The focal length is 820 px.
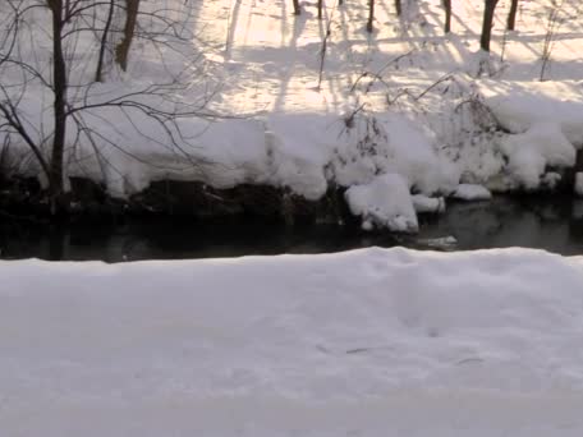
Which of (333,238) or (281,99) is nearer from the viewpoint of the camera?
(333,238)

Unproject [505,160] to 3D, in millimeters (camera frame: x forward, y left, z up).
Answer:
(12236, -3202, 870)

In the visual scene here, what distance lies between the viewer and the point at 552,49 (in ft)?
52.8

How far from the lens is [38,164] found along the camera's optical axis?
10604 mm

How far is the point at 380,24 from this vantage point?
59.1ft

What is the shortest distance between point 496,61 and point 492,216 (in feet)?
16.1

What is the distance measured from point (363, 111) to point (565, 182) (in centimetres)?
322

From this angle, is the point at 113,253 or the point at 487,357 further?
the point at 113,253

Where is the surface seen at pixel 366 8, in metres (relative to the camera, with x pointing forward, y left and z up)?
(19.27, -1.76, 4.94)

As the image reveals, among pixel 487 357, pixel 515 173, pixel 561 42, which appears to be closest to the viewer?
pixel 487 357

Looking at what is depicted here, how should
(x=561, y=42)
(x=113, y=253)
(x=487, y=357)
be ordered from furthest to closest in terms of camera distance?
(x=561, y=42) > (x=113, y=253) > (x=487, y=357)

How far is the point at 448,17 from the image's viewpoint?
17.3 m

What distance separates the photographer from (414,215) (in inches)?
423

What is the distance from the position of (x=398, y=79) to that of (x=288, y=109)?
268 cm

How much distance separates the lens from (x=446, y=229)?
10.8m

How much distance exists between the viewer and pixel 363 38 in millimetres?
16790

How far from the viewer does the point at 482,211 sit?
11.5 meters

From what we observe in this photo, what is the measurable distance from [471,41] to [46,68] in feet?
27.9

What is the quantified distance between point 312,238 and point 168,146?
224 cm

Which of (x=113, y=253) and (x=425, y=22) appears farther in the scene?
(x=425, y=22)

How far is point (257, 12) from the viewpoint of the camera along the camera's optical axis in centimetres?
1859

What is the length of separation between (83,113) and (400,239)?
4.60 m

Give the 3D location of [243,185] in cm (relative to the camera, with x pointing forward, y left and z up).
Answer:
(1093, 64, 43)
